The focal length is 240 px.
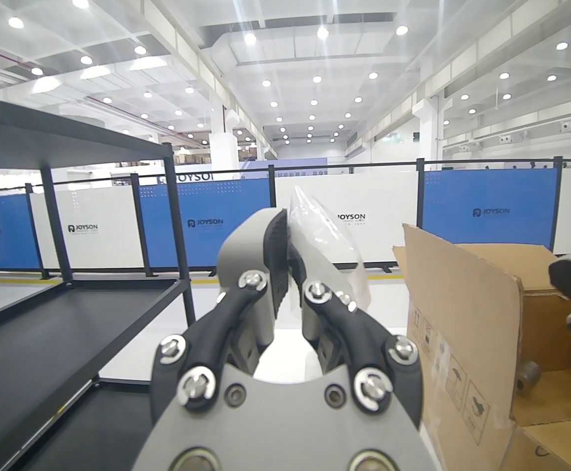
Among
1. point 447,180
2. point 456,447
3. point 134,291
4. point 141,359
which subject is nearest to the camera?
point 456,447

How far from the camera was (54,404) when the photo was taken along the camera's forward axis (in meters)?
0.270

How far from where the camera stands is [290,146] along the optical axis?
25.345 feet

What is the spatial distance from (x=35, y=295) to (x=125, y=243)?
233.8cm

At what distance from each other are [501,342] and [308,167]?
2.310 metres

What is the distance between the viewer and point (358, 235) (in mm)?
2432

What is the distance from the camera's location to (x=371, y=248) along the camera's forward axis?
8.039 ft

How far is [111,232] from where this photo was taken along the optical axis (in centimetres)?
257.5

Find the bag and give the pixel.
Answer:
[324, 245]

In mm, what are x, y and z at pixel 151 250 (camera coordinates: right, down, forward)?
(-1485, 171, 2598)

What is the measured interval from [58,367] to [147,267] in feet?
8.477

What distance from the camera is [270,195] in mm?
2399

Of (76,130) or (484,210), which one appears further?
(484,210)

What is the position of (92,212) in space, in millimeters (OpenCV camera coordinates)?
(-2139, -251, 2544)

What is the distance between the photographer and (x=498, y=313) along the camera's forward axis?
17.1 cm

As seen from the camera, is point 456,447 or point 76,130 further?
point 76,130

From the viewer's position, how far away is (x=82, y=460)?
50.2 centimetres

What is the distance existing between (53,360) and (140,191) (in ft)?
8.354
